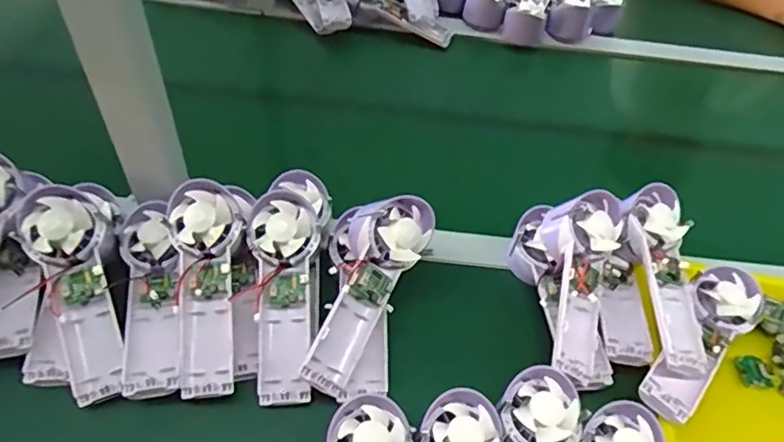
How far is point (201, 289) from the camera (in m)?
0.449
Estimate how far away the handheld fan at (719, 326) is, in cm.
49.2
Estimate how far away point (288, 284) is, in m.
0.453
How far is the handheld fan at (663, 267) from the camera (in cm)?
49.9
